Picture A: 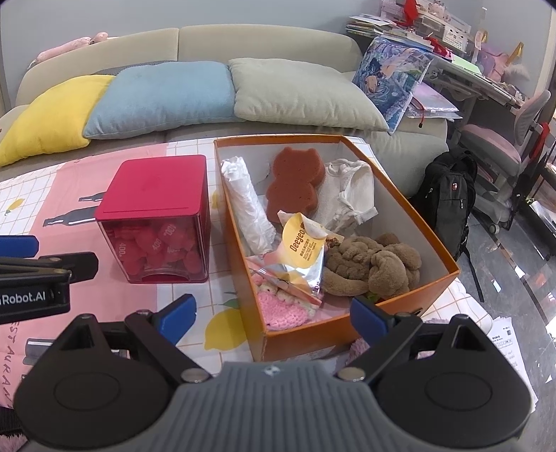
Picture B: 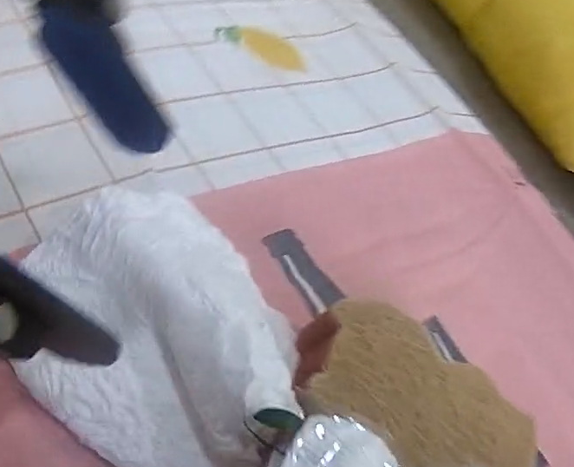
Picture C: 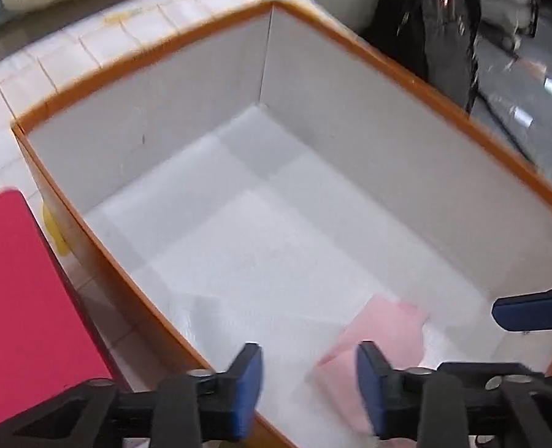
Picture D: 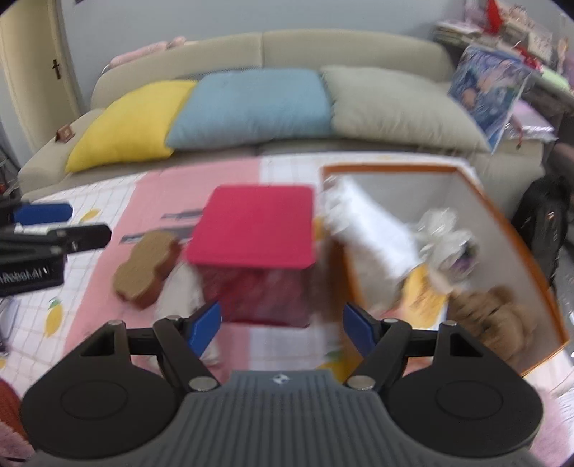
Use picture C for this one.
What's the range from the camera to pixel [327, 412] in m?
0.269 m

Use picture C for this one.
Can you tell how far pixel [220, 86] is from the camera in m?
0.349 m

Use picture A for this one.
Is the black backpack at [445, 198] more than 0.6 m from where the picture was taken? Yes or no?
yes

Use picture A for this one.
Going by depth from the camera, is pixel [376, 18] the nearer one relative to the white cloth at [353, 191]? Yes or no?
no

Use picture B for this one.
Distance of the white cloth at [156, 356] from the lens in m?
0.232 m

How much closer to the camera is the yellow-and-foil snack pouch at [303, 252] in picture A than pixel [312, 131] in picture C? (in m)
0.102 m

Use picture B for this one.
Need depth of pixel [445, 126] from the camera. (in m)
0.453 m

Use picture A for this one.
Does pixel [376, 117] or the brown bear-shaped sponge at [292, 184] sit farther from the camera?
pixel [376, 117]

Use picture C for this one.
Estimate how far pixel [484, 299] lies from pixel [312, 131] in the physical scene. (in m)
0.195 m

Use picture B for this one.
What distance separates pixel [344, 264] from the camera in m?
0.335 m

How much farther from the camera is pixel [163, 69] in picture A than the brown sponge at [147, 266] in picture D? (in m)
0.338 m

